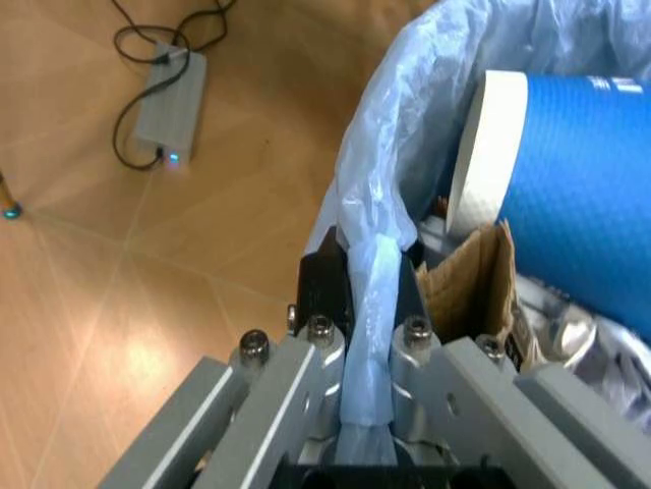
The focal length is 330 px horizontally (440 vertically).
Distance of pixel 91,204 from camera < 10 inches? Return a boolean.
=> False
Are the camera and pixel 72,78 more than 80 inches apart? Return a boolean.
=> False
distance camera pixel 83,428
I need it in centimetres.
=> 65.6 centimetres
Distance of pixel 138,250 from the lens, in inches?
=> 30.9 inches
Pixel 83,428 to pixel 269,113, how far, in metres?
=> 0.743 metres
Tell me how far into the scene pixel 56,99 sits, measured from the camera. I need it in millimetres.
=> 823 millimetres
